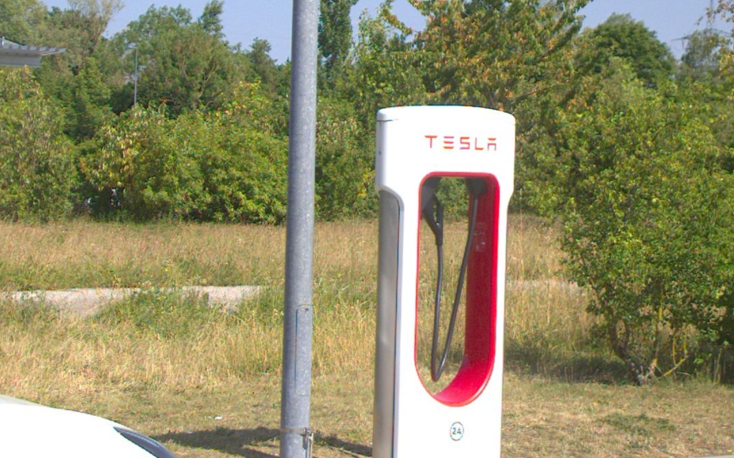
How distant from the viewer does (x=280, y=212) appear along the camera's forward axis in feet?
121

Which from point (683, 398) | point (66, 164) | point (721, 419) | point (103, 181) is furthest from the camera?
point (103, 181)

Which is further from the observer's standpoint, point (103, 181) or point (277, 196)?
point (103, 181)

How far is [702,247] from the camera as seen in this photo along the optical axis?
1447cm

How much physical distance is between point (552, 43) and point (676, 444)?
29125mm

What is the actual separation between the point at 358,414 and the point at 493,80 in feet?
93.9

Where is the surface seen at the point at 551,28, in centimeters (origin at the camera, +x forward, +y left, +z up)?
(4106, -320, 347)

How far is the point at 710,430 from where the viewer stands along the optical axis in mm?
13140

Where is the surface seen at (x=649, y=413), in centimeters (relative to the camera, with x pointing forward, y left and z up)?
(1375, -165, -106)

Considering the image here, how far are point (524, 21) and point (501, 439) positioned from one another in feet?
106

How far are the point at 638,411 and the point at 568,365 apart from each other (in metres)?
2.02

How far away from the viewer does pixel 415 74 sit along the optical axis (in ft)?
138

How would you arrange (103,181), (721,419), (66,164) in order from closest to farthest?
(721,419), (66,164), (103,181)

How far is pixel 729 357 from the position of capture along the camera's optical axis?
1522 centimetres

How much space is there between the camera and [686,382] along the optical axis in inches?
593

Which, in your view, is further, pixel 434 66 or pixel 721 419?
pixel 434 66

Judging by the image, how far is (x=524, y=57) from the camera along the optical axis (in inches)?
1671

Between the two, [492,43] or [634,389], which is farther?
[492,43]

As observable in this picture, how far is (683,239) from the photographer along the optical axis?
14.5m

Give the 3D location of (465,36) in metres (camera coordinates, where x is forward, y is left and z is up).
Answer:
(42.84, -1.79, 3.48)

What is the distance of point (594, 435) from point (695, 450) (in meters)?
0.59

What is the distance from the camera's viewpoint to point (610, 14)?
145 feet

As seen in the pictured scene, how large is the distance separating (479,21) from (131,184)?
9291mm
